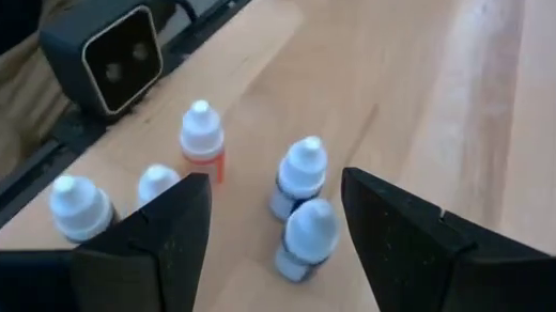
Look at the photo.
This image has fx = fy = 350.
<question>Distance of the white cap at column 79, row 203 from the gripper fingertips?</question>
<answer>6.2 centimetres.</answer>
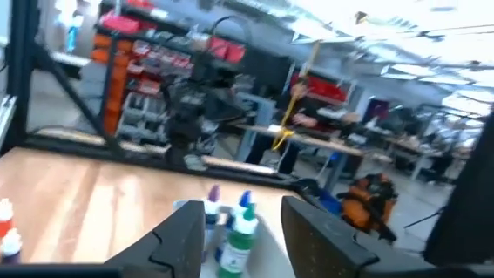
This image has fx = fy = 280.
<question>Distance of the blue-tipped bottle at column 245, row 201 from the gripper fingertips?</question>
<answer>29.3 centimetres.</answer>
